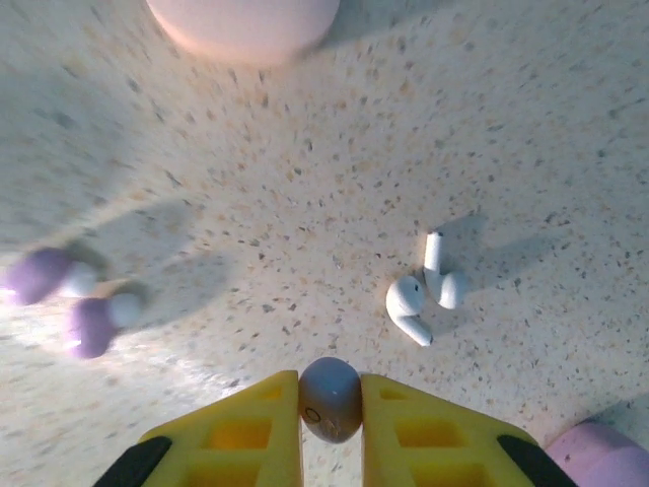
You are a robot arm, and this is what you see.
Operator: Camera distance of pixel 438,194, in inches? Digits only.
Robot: 6.4
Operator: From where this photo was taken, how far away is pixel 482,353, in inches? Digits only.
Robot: 7.1
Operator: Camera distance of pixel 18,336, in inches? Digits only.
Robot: 5.6
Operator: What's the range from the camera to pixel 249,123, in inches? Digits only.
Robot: 5.7
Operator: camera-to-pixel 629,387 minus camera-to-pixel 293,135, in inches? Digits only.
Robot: 2.0
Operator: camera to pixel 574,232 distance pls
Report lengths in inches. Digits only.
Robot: 7.0
